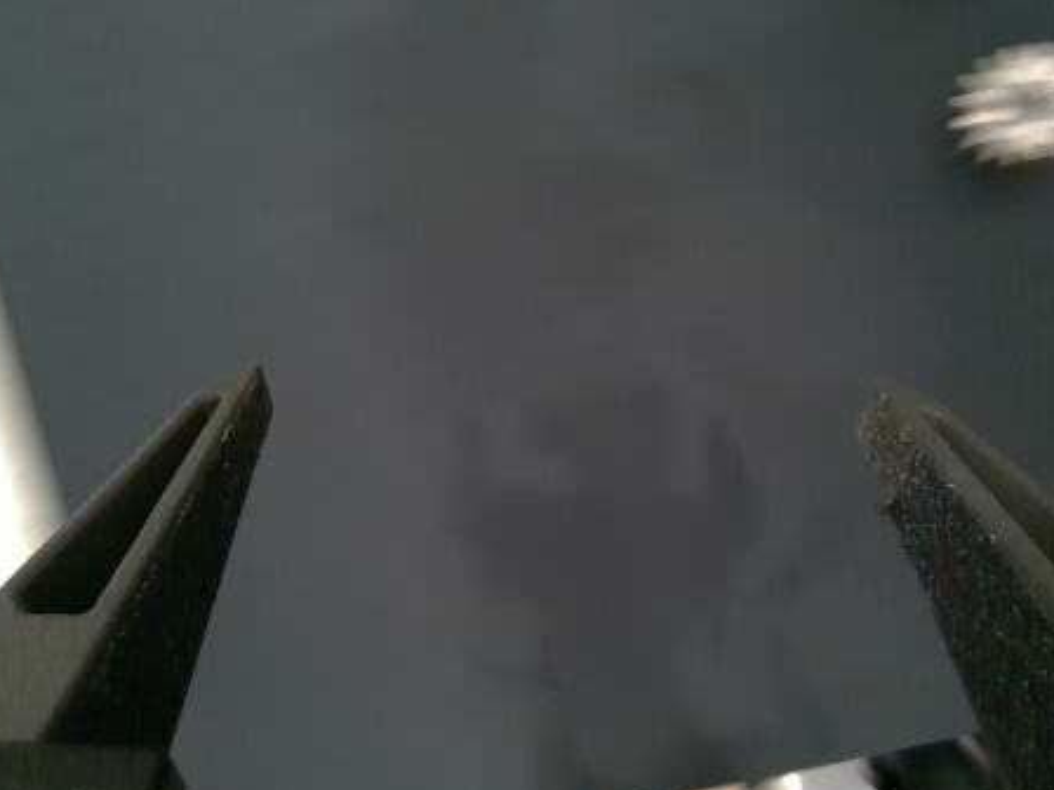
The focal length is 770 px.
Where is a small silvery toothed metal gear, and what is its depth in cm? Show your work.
Pixel: (1036, 99)
Edges: (1026, 45), (1042, 159)
Size in the image = sqrt((1042 - 1026)^2 + (159 - 45)^2) = 115 px
Physical size ≈ 4.7 cm
Depth = focal length * physical size / size in the image = 770 * 4.7 / 115 = 31.5 cm
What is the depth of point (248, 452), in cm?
11.5
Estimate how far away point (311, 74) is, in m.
0.346
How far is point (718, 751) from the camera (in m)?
0.341
